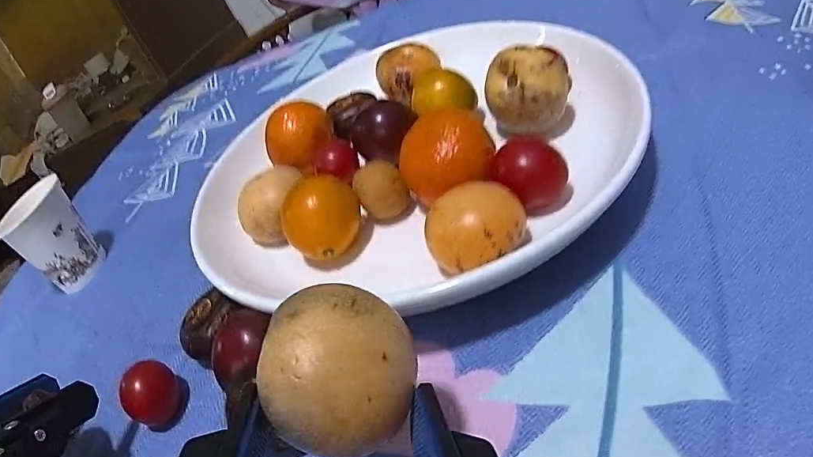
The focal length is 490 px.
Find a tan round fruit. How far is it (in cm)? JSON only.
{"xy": [335, 361], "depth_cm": 11.6}
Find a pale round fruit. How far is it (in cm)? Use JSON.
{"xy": [260, 201], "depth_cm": 25.1}
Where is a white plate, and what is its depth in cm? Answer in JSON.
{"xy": [603, 143], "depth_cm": 20.4}
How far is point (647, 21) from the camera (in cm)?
28.0
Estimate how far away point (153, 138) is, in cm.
55.0
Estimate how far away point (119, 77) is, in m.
1.413
